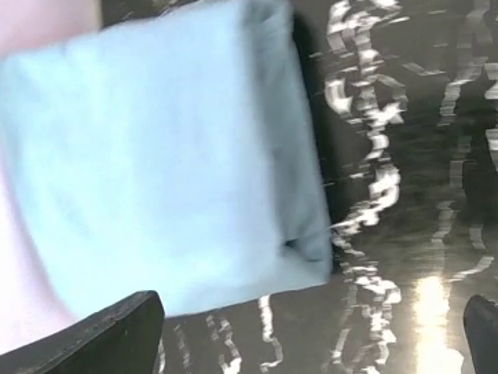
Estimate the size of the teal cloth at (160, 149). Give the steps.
True size ≈ 21.2 cm
Edge pixels: (131, 22), (197, 311)
Size in pixels = √((197 − 131)² + (311 − 22)²) = 296 px
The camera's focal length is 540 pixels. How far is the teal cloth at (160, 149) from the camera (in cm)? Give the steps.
Depth = focal length × true size / size in pixels = 540 × 21.2 / 296 = 38.7 cm
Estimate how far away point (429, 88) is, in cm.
35.9
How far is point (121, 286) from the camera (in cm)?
40.1
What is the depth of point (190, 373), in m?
0.448
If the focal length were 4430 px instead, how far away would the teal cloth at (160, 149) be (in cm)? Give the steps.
Depth = focal length × true size / size in pixels = 4430 × 21.2 / 296 = 317.3 cm
